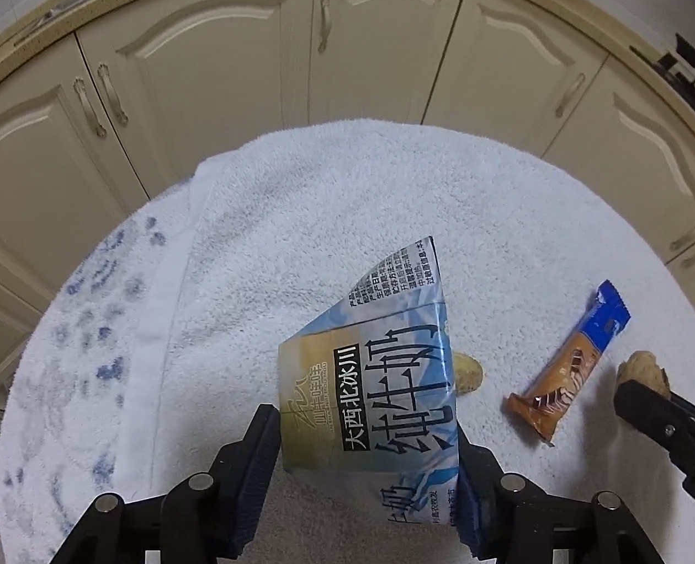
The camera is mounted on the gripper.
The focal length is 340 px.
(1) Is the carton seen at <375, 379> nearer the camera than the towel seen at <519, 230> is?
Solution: Yes.
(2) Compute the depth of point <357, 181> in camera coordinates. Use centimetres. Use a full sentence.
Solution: Along the camera's viewing axis, point <357, 181> is 19.7 centimetres out.
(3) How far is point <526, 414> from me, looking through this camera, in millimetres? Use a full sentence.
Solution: Point <526, 414> sits 131 millimetres from the camera.
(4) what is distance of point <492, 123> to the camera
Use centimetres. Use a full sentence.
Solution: Point <492, 123> has a depth from the camera of 81.6 centimetres.
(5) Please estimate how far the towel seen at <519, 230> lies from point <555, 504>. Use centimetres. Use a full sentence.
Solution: The distance from the towel seen at <519, 230> to point <555, 504> is 17.1 centimetres.
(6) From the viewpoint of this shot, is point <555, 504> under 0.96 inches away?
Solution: No.
